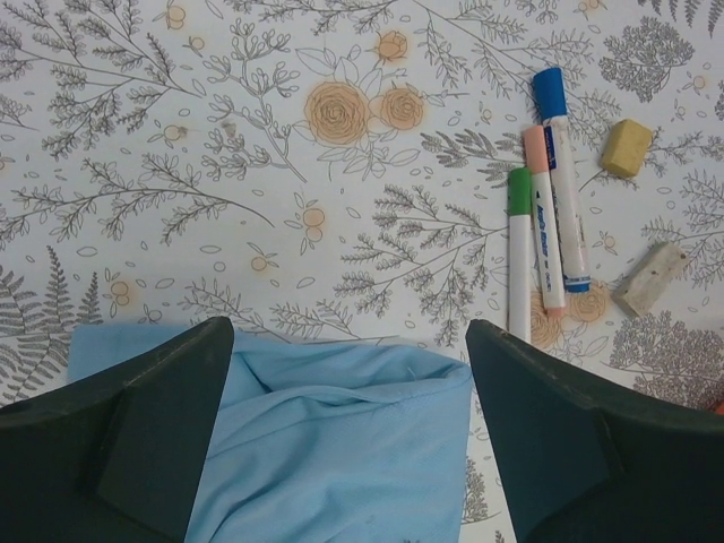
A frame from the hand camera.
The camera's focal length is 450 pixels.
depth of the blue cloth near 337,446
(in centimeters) 23.3 cm.
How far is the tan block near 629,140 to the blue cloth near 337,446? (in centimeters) 26.5 cm.
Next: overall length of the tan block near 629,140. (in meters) 0.035 m.
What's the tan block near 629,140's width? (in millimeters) 25 mm.
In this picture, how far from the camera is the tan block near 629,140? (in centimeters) 28.7 cm.
